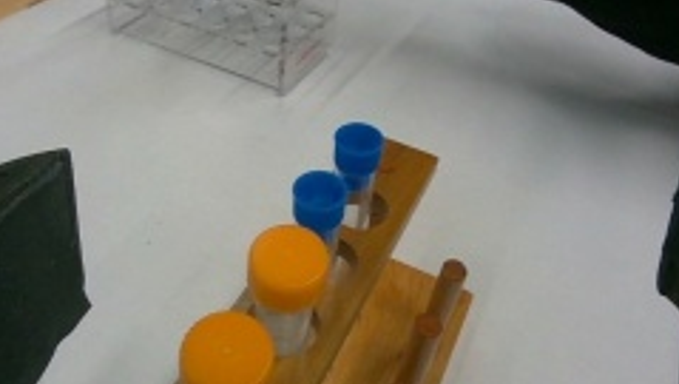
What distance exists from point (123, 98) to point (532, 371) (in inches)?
11.75

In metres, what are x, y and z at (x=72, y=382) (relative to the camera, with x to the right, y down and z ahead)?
(-0.113, 0.080, 0.259)

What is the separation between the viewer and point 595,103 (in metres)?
0.463

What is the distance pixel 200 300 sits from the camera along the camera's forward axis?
0.297 m

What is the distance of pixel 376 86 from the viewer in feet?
1.473

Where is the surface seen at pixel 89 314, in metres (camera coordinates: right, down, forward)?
(-0.116, 0.056, 0.283)

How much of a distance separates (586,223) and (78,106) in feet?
1.068

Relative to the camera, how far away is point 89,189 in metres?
0.341

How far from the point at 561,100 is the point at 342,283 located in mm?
318

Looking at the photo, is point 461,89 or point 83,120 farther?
point 461,89

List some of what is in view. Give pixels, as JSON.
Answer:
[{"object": "wooden rack", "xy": [407, 348]}]

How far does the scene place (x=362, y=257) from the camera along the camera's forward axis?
0.702ft

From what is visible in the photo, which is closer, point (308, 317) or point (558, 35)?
point (308, 317)

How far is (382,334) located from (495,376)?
0.185 ft

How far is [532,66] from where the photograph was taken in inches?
19.42

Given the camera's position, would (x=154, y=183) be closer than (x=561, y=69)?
Yes

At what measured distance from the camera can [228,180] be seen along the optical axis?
359mm

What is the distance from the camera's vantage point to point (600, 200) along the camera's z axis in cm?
38.3
